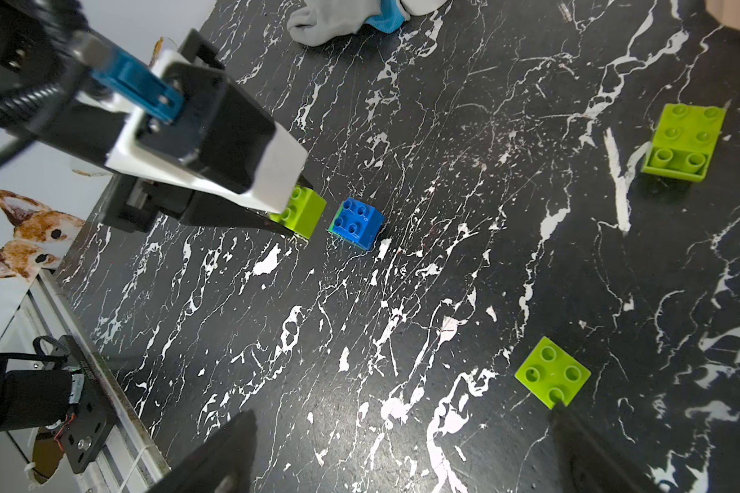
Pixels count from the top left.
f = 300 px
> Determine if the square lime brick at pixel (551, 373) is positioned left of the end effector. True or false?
false
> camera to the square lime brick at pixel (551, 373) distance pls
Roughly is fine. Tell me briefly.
Close to 188 mm.
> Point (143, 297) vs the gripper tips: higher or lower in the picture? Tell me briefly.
In the picture, point (143, 297) appears higher than the gripper tips.
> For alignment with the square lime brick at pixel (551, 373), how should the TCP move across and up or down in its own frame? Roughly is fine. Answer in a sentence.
Go 89 mm right and 58 mm down.
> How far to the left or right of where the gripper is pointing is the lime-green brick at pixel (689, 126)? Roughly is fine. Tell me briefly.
Best guess: 183 mm right.
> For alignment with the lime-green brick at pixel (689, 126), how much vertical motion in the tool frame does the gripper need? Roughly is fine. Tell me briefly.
Just 70 mm up.
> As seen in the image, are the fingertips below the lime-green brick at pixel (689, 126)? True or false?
True.
